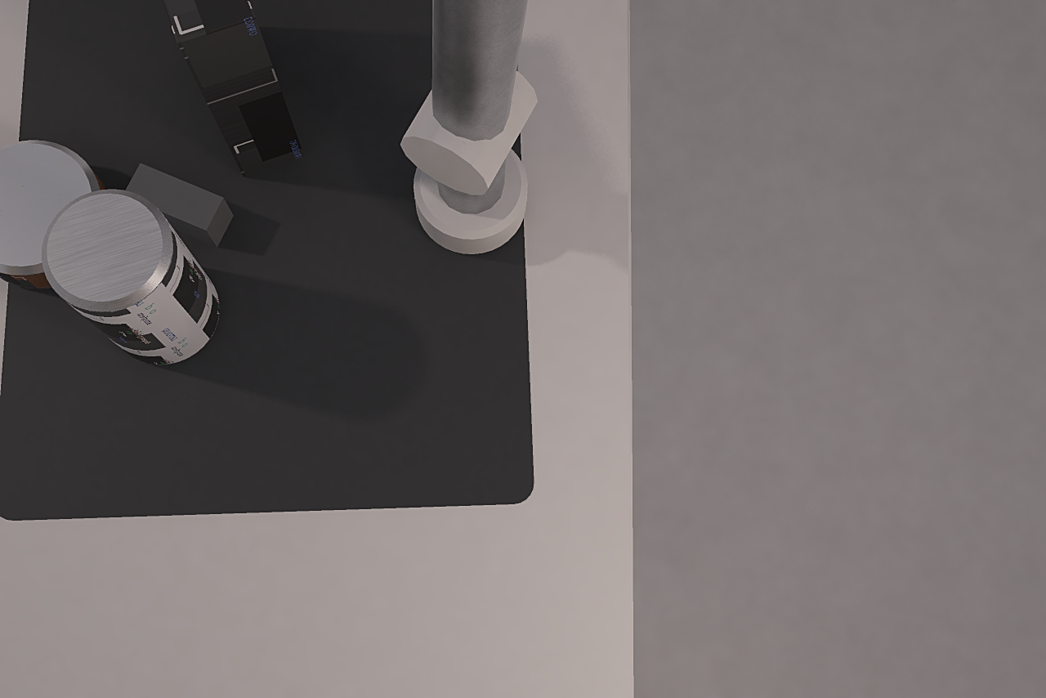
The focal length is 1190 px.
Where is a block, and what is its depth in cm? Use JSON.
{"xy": [183, 204], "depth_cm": 70.9}
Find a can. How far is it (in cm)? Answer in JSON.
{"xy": [131, 276], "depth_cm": 60.2}
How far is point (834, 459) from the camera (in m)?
1.413
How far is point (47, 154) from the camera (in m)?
0.709
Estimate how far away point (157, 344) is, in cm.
67.0
